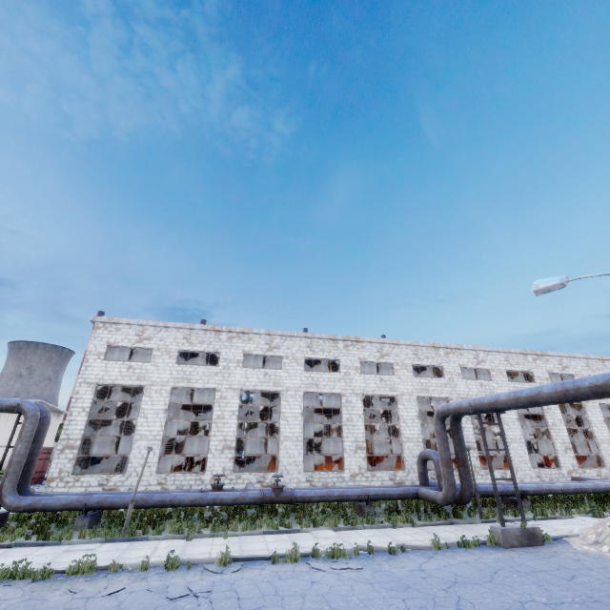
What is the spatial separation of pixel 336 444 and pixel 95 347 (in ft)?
94.7

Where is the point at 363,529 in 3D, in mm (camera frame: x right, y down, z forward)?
(2623, 10044, 13648)

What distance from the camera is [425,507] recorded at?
18.2m

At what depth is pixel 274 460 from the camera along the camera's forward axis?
74.6ft

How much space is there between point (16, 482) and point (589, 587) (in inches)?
830

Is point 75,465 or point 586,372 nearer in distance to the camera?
point 75,465

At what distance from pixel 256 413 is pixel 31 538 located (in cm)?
2574

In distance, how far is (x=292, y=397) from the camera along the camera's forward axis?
21719 millimetres

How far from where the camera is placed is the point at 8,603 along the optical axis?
7176mm

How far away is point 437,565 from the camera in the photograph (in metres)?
9.57

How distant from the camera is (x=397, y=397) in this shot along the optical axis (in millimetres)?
23438

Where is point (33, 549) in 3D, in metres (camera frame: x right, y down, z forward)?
(-9.66, 8.71, 10.87)

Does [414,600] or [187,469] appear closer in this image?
[414,600]

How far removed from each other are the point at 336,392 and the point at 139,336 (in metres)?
14.5

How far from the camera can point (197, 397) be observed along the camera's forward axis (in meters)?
37.2

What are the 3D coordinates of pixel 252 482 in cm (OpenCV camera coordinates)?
(-331, 1113, 1909)

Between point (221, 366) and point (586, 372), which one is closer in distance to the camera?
point (221, 366)

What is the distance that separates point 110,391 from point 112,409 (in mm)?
1972

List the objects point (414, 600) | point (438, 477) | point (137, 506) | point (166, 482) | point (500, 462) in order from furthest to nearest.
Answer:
point (500, 462)
point (166, 482)
point (438, 477)
point (137, 506)
point (414, 600)

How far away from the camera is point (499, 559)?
10078 millimetres

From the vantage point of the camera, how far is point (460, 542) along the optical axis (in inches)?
450

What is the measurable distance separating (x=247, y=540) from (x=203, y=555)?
2097 mm

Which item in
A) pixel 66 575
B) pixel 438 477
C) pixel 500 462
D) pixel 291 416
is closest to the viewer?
pixel 66 575
